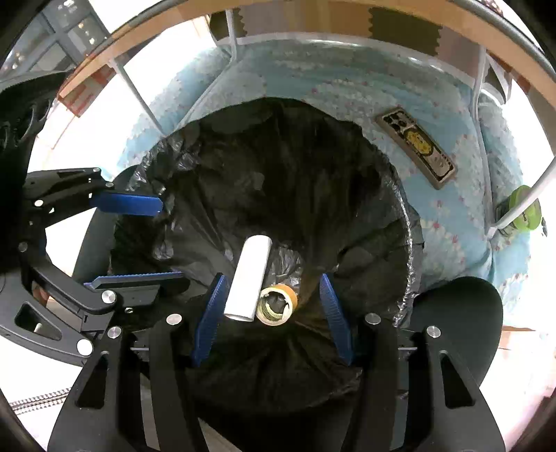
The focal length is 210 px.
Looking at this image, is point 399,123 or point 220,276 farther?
point 399,123

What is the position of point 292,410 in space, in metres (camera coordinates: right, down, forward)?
(0.009, 0.116, 0.098)

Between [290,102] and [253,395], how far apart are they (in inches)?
8.58

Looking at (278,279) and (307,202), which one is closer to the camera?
(307,202)

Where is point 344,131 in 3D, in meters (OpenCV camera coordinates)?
(0.045, -0.065, 0.129)

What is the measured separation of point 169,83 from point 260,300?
0.68m

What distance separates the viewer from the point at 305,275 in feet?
0.85

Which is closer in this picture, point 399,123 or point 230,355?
point 230,355

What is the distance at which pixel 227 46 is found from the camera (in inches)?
19.25

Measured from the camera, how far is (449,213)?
24.7 cm

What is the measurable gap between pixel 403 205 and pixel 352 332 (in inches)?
3.04

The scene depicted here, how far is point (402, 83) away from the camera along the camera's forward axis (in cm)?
31.7

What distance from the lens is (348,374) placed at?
10.0 cm

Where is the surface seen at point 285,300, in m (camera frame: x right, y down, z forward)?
(0.009, 0.087, 0.244)

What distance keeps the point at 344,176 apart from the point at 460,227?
0.830 feet

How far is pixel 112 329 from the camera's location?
59mm

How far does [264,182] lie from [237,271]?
0.368ft

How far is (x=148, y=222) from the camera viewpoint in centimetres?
18.3

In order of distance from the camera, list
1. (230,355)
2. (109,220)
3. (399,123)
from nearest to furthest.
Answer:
(230,355), (109,220), (399,123)

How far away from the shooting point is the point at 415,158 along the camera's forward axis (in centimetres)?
27.5

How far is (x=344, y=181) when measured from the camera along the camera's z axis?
0.15 m

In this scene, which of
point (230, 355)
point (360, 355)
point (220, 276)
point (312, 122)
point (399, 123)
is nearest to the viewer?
point (360, 355)

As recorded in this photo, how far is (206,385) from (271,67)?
1.838 feet
